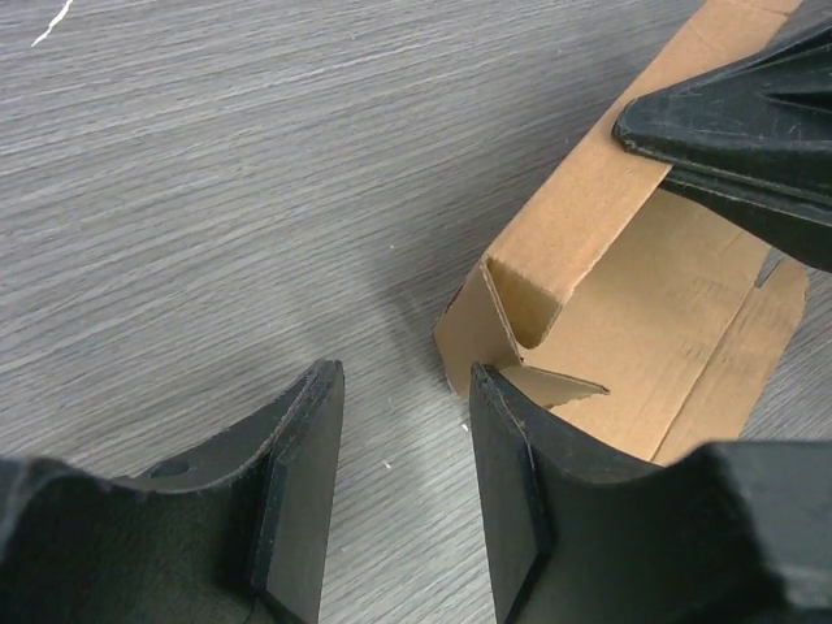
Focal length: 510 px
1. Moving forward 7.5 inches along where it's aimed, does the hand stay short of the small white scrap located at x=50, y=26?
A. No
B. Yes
A
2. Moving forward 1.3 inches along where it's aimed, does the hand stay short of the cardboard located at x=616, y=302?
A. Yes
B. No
A
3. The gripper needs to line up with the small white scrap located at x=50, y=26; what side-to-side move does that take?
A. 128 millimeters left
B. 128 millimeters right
A
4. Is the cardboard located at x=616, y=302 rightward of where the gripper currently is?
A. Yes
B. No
A
